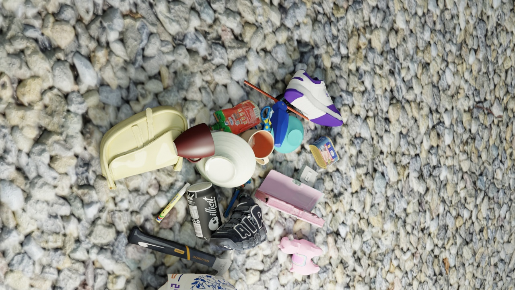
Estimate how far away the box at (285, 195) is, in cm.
116.5
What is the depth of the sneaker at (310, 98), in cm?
117.4
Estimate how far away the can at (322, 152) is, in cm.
122.2
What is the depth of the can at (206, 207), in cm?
103.6
